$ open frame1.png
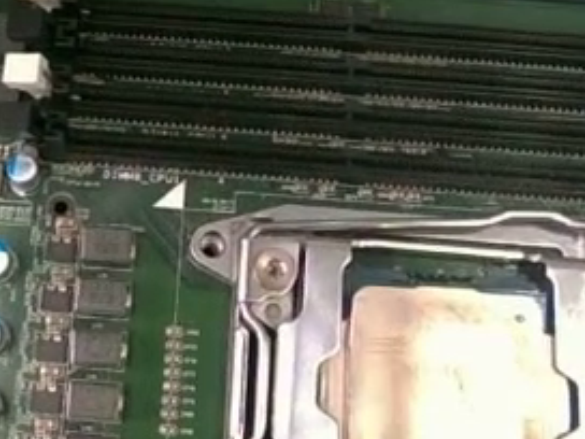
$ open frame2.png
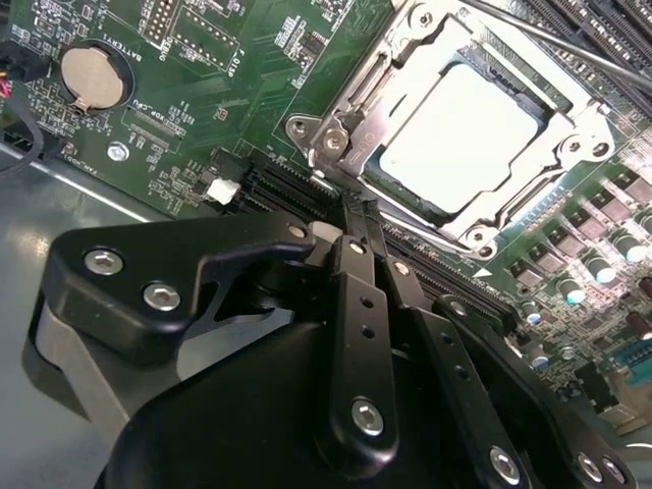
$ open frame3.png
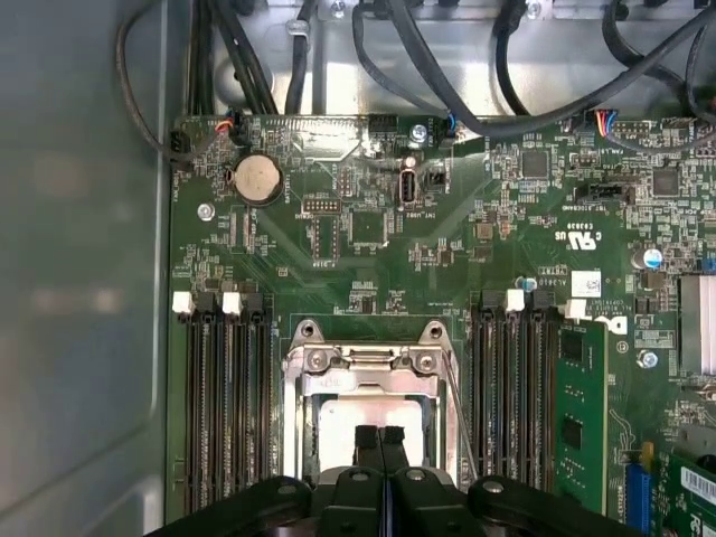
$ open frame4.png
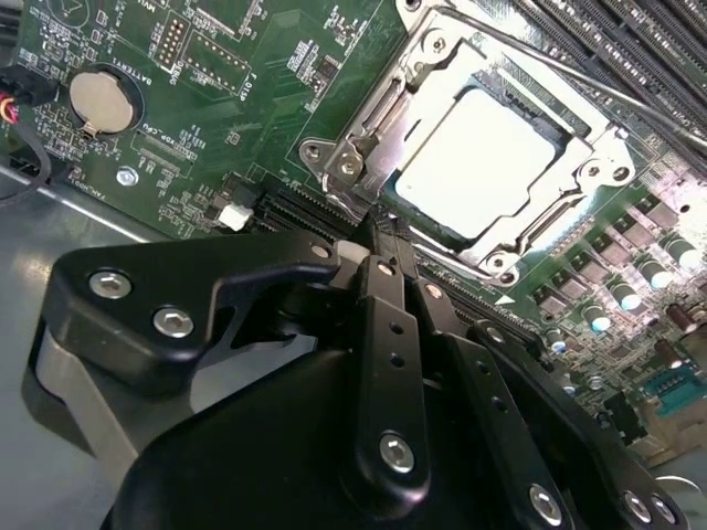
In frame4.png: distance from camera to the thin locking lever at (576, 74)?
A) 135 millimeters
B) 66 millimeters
A) 135 millimeters
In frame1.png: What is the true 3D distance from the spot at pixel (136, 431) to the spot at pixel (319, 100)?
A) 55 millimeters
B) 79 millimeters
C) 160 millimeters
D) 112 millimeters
B) 79 millimeters
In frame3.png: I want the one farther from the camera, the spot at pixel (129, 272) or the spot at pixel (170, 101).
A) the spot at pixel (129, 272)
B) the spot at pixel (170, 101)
B) the spot at pixel (170, 101)
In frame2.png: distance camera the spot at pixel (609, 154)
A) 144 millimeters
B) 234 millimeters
A) 144 millimeters
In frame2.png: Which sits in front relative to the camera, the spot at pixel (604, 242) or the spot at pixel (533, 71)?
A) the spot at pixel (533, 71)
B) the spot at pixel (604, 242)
A) the spot at pixel (533, 71)
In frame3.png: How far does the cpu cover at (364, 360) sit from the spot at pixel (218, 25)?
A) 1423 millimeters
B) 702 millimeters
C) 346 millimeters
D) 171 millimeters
D) 171 millimeters
